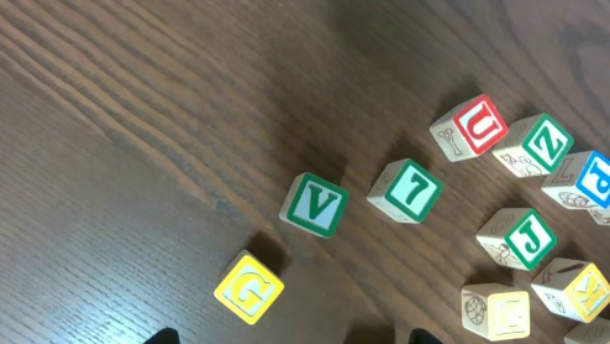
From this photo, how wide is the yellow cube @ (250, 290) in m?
0.032
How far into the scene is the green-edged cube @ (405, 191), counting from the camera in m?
0.244
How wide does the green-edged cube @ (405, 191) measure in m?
0.038
